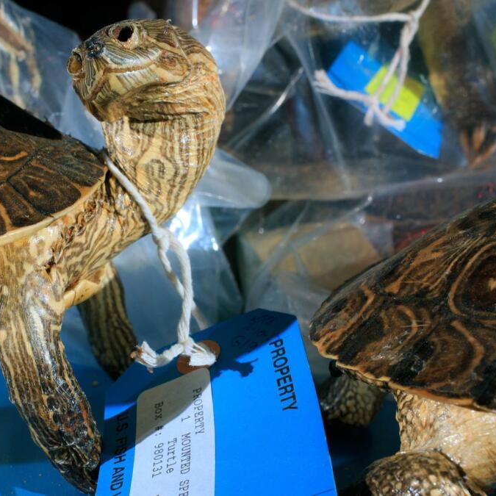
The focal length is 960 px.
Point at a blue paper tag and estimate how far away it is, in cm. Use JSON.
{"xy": [220, 419], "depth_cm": 29.3}
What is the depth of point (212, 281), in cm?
43.3
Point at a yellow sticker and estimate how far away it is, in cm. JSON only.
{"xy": [403, 95], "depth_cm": 44.4}
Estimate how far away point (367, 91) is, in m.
0.439
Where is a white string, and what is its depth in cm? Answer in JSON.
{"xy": [183, 289], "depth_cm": 30.1}
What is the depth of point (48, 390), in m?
0.292
